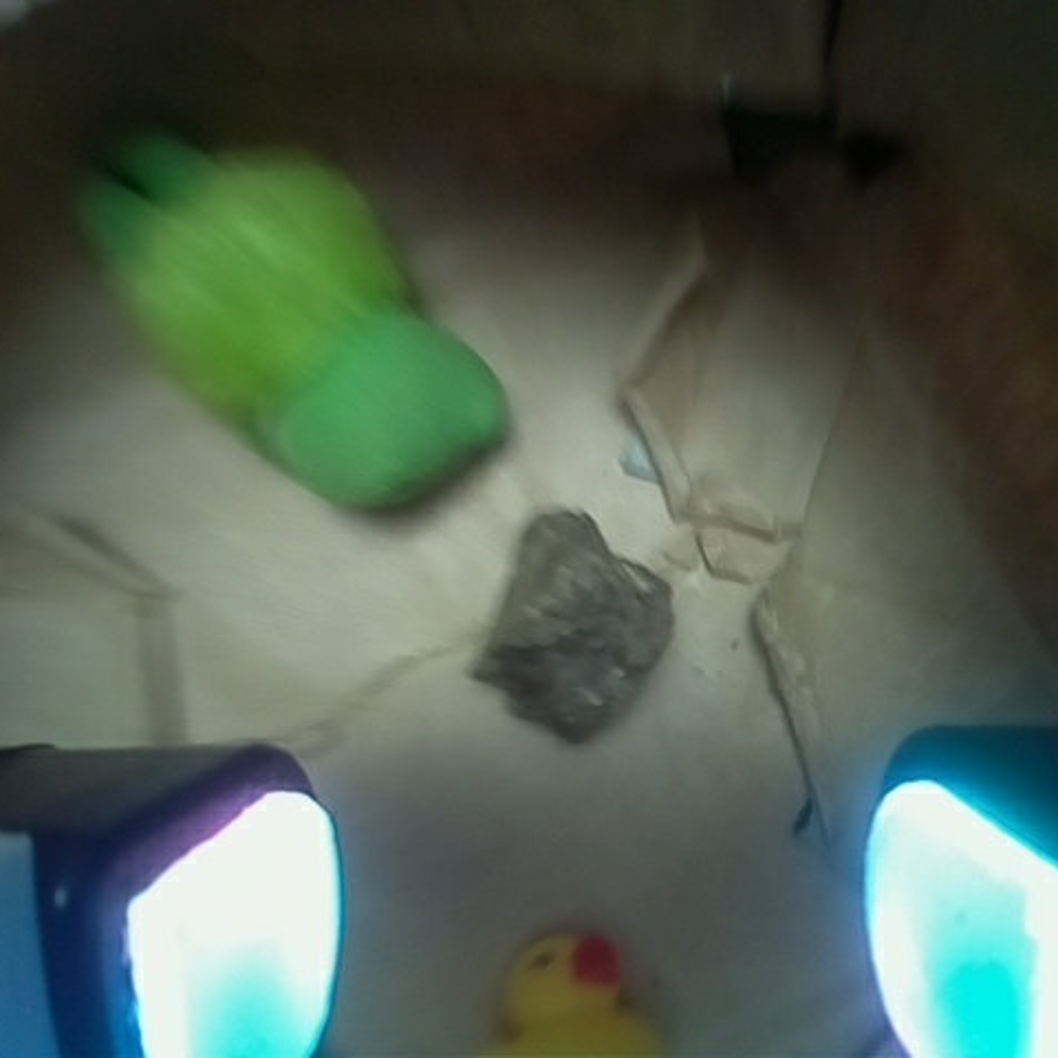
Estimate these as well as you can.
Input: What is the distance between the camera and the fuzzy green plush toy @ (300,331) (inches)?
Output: about 4.3 in
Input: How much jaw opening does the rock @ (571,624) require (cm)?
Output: about 3.1 cm
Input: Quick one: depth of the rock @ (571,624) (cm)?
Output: about 12.9 cm
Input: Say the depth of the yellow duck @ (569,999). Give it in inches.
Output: about 4.7 in
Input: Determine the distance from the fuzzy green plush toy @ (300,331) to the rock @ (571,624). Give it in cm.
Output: about 6.5 cm
